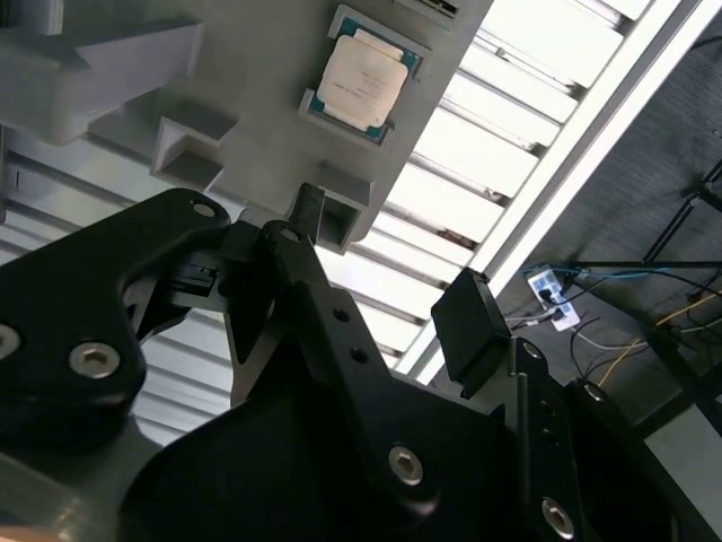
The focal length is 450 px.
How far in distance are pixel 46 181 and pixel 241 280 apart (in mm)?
290

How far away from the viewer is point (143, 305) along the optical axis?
8.7 cm

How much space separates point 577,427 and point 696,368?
1.730 m

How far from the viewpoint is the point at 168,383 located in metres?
0.419

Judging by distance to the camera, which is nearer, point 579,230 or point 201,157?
point 201,157

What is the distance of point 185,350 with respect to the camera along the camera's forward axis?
394 millimetres

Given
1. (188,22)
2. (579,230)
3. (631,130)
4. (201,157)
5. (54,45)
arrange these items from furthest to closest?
(579,230), (631,130), (201,157), (188,22), (54,45)

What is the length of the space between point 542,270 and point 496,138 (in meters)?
1.075

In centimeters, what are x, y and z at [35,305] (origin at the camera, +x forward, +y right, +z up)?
(6.3, -4.6, -0.5)

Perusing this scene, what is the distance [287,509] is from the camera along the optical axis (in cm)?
5.8

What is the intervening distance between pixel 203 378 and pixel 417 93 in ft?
1.020

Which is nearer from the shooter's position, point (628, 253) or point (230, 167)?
point (230, 167)

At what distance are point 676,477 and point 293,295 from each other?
183.4 centimetres

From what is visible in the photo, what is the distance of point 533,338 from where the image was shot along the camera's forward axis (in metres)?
1.422

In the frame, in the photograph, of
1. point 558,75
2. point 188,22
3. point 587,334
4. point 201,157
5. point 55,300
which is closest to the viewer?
point 55,300

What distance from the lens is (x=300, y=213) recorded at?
0.131m

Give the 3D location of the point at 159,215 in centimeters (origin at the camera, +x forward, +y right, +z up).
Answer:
(9.6, -4.3, 1.2)

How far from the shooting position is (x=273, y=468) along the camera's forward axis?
6.3cm

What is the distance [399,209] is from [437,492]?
0.871 ft

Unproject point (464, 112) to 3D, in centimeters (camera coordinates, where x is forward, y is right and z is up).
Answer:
(27.8, 6.6, 9.8)

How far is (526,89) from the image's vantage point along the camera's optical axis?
27.0cm

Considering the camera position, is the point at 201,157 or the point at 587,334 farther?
the point at 587,334

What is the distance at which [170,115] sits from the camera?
246mm
